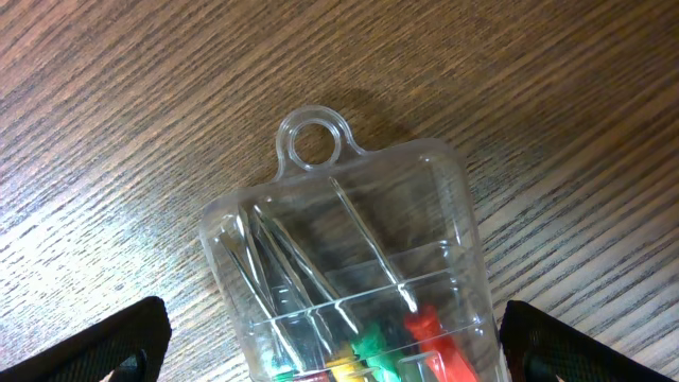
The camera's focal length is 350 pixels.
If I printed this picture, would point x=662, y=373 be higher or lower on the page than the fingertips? Lower.
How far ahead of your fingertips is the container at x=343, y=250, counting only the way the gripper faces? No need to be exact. Roughly 2 cm.
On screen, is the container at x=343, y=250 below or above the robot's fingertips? Above.
